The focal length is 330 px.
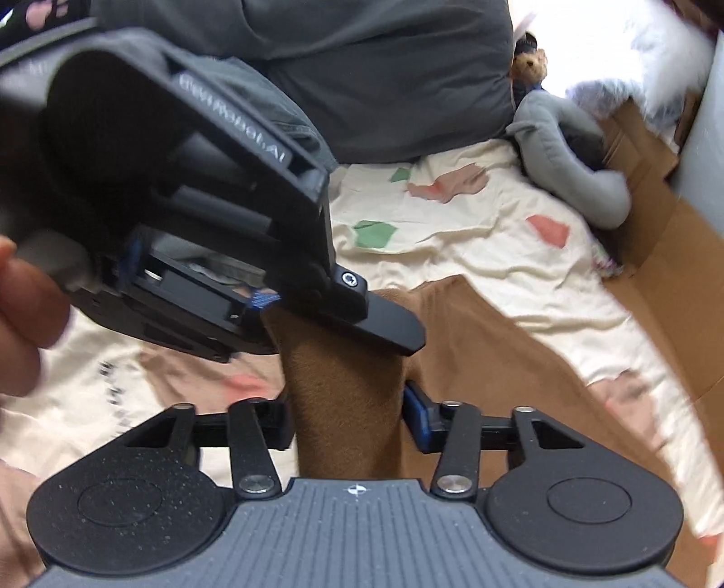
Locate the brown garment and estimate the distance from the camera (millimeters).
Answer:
[343,398], 121 millimeters

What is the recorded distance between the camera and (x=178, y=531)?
0.137 ft

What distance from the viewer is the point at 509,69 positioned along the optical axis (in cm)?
51.5

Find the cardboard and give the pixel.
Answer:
(669, 253)

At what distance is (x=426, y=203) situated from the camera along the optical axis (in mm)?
515

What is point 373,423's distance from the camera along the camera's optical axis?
123mm

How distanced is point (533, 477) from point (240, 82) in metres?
0.469

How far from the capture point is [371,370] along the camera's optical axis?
126 millimetres

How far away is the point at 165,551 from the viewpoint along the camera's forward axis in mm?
36

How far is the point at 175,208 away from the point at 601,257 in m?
0.633

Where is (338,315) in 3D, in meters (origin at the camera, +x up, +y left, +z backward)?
(-0.003, 0.007, -0.118)

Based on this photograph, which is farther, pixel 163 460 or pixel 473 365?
pixel 473 365

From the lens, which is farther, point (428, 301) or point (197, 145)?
point (428, 301)

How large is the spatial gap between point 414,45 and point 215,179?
571mm

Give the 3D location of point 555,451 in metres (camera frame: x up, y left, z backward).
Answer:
(-0.033, -0.045, -0.064)

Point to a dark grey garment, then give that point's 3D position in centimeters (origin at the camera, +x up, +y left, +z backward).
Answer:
[375,76], at (38.9, -2.8, -48.0)

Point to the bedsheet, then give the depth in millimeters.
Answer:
(475, 235), 466 millimeters

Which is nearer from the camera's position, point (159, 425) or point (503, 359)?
point (159, 425)

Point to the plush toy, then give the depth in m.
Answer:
(571,157), 0.453 m

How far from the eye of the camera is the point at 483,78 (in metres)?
0.501

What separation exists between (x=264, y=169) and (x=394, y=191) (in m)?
0.493

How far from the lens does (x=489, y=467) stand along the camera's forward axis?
0.254 metres
